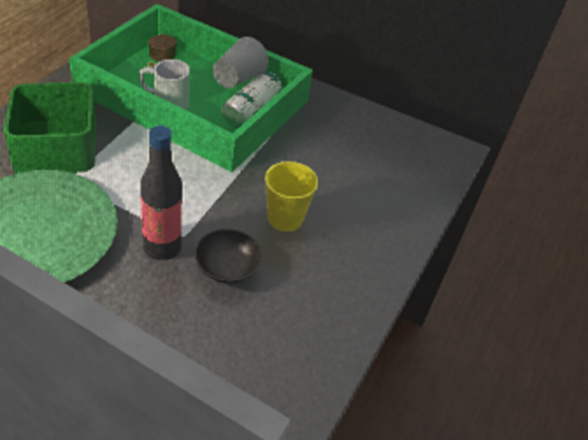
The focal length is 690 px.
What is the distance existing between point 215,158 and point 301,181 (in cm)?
17.5

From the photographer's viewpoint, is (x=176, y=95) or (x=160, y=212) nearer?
(x=160, y=212)

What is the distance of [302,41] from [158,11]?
1.136ft

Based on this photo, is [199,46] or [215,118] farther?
[199,46]

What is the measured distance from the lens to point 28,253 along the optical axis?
1.013 m

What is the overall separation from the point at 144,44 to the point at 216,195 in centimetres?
46.2

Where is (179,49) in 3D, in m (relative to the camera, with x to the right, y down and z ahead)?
(-0.241, -0.361, 1.423)

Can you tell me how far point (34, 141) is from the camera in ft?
3.530

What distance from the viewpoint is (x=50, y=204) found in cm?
108.5

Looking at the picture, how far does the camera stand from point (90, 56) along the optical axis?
4.183 ft

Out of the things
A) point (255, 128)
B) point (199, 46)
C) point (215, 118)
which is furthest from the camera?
point (199, 46)

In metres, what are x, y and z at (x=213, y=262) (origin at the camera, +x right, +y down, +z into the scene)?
(-0.124, 0.064, 1.048)

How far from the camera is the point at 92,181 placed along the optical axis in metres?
1.106

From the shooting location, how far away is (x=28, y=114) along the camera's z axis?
1204 mm

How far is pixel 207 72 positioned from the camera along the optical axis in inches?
54.28

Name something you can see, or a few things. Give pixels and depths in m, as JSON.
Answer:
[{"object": "bottle", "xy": [162, 198], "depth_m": 0.944}, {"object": "bin", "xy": [51, 118], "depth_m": 1.221}, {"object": "can", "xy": [250, 99], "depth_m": 1.253}, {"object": "bowl", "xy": [229, 255], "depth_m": 1.062}]

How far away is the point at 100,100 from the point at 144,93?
12.6 centimetres

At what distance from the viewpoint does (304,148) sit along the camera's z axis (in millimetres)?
1260
